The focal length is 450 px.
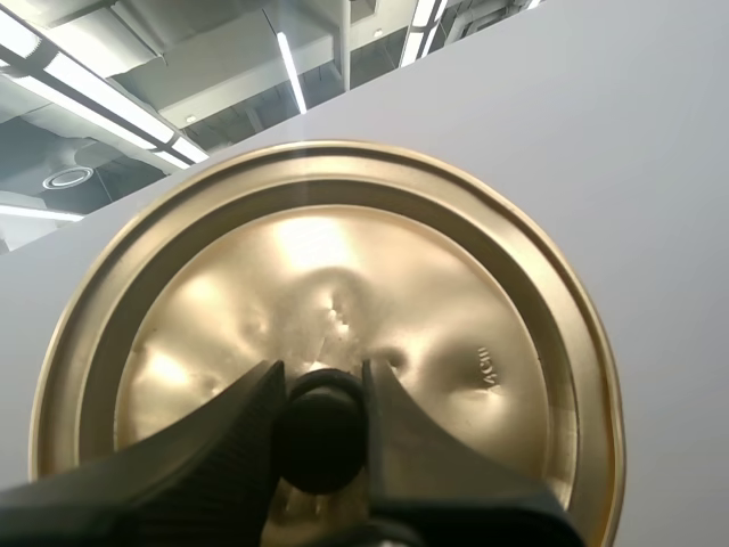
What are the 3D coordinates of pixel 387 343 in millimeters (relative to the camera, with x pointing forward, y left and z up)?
(140, -6, -24)

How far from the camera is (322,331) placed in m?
0.140

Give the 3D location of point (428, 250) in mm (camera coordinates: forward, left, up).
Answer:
(146, -19, 5)

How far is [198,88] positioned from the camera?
226.4 centimetres

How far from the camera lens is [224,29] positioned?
6.564 feet

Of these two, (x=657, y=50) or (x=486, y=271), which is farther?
(x=657, y=50)

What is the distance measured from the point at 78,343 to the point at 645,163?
0.332 meters

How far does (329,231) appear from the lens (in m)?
0.146

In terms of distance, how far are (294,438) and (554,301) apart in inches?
3.38

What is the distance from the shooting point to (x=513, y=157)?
303 mm

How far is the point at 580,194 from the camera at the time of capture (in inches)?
11.53

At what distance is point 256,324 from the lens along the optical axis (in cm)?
14.2

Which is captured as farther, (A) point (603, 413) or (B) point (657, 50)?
(B) point (657, 50)

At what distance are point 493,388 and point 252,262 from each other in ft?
0.283

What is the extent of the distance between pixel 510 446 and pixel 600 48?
32.2 centimetres

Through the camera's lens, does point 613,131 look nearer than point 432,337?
No

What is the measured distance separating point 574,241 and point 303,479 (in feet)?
0.779

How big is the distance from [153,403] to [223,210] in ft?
0.216

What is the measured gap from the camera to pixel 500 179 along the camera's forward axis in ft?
0.978

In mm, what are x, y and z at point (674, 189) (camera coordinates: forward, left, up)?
(288, -200, 51)

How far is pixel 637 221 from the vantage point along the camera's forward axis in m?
0.285
